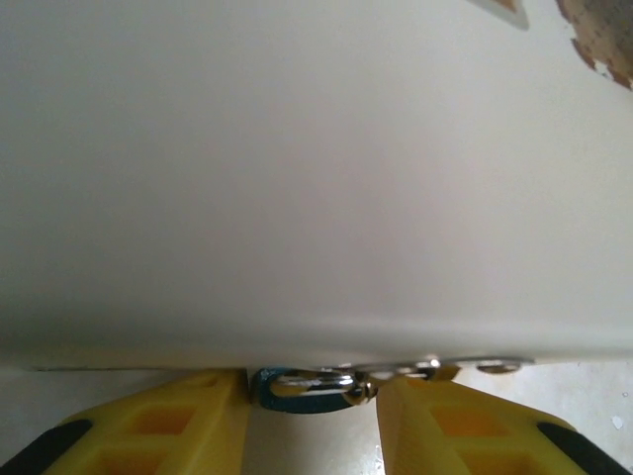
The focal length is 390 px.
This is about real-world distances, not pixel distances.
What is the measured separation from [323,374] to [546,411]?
0.406 feet

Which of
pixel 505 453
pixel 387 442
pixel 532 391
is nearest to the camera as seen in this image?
pixel 505 453

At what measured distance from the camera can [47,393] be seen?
8.5 cm

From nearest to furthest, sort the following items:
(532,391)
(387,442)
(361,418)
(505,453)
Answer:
(505,453) → (387,442) → (361,418) → (532,391)

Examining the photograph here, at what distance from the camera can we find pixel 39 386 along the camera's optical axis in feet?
0.276

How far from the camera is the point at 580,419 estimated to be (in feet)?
0.513

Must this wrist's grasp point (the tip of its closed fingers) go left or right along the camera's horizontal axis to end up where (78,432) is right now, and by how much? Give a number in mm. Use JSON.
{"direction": "left", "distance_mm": 37}

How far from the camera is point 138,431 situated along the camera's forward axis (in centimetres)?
6.6

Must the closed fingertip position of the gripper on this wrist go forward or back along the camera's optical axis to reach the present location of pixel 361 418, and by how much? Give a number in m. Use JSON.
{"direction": "forward", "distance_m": 0.021}

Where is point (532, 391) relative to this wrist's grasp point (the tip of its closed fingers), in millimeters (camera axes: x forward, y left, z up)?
(56, -86, -24)

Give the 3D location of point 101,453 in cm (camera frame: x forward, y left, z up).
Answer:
(5.7, 3.1, -3.1)

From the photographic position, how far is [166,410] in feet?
0.233

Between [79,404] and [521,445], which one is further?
[79,404]

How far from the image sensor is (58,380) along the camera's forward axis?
86mm

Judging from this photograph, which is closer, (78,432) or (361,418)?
(78,432)

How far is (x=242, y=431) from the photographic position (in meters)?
0.086

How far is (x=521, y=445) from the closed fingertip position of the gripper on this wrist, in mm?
47

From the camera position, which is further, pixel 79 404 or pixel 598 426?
pixel 598 426

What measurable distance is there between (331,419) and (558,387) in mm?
106

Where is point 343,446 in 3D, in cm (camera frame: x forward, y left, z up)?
(11.0, -1.0, -5.8)

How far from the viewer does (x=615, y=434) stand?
0.162m

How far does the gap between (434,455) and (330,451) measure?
60 mm

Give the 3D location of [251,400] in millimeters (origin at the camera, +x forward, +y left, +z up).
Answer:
(93, 14, -38)

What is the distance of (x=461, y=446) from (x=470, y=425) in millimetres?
15

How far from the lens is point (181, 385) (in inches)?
3.04
